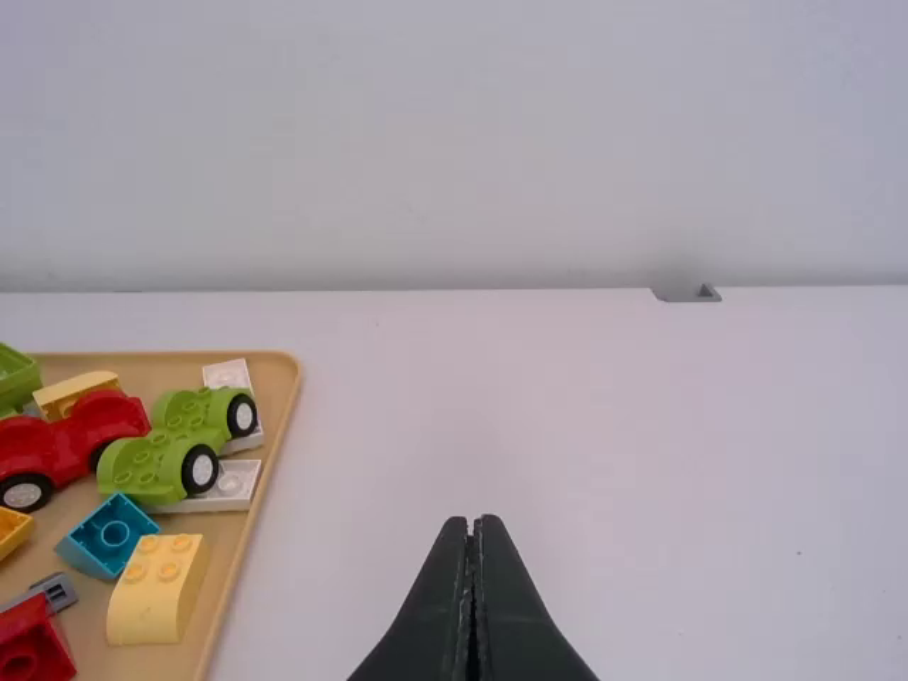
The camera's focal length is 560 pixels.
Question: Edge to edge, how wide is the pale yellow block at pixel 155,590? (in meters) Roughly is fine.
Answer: 0.04 m

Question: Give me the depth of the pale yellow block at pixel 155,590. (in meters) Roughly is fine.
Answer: 0.26 m

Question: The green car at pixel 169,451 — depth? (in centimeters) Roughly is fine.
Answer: 31 cm

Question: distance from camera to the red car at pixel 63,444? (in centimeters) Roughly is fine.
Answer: 34 cm

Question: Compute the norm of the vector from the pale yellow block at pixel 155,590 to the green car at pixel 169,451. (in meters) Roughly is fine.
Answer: 0.08 m

